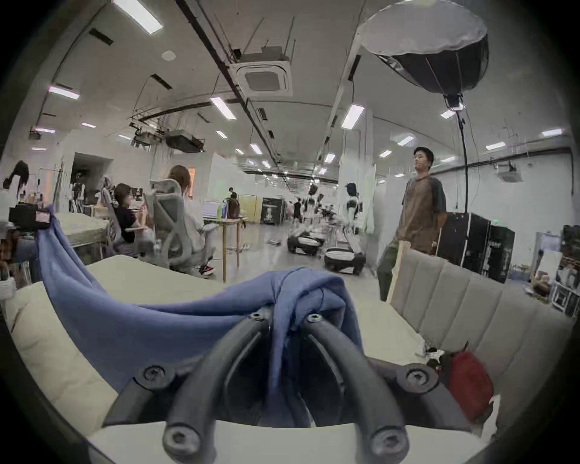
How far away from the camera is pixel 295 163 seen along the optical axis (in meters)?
7.886

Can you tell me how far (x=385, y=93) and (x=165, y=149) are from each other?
8598mm

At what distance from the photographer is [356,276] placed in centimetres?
273.4

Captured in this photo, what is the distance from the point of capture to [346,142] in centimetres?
541.8

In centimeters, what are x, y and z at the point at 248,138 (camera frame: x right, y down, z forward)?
(-187.2, -418.3, 678.8)

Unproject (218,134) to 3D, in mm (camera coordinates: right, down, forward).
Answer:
(-3215, -4412, 6522)

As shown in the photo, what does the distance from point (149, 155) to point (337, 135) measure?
7.817m

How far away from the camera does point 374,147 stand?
560.8 centimetres

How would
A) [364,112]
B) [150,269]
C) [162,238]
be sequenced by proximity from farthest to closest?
[364,112] → [162,238] → [150,269]

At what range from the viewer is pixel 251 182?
7523 millimetres

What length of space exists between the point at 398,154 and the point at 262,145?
584.9 cm

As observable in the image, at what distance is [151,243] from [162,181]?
2.482ft

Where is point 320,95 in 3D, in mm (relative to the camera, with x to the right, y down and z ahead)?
(975, -4391, 4313)

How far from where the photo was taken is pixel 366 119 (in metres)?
4.966

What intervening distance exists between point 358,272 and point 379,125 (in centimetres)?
591.7

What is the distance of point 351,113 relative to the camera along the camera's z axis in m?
3.247

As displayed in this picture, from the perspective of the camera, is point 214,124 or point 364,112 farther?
point 214,124

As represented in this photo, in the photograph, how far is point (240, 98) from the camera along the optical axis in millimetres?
3311

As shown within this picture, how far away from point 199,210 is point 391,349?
1.502 metres

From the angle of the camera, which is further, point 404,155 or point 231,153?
point 231,153

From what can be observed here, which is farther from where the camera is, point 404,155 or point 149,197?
point 404,155

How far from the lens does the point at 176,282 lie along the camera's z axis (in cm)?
80.8

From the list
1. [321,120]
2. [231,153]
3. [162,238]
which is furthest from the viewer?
[231,153]
